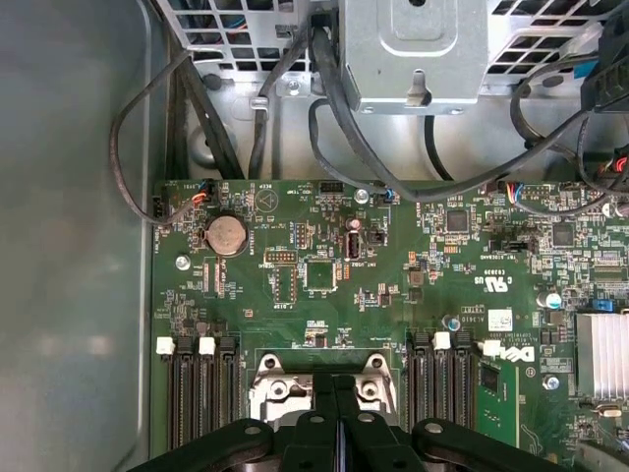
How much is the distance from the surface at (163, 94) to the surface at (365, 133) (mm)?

116 mm.

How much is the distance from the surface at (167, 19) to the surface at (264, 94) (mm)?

65 mm.

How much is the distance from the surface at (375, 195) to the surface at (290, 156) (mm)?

55 mm.

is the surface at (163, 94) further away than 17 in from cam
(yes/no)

No.

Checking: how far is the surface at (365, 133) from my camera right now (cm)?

22.5 cm.

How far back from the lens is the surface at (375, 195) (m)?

0.209 m.

